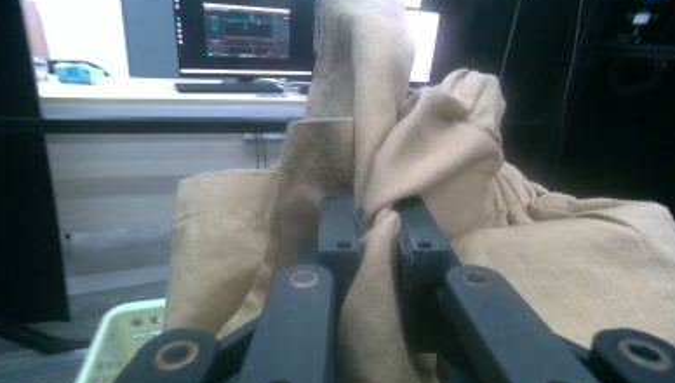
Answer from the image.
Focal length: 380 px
(1) The surface at 254,112 and the surface at 425,157: distance (meters)? Number only.
Solution: 1.31
(2) Camera-to-surface at 261,152 range (meters)? Number only.
Solution: 1.47
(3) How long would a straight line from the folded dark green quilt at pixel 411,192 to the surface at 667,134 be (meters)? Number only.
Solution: No folded dark green quilt visible.
(4) whether the surface at 39,225 is farther from the viewer than the lit monitor at pixel 240,32
Answer yes or no.
Solution: No.
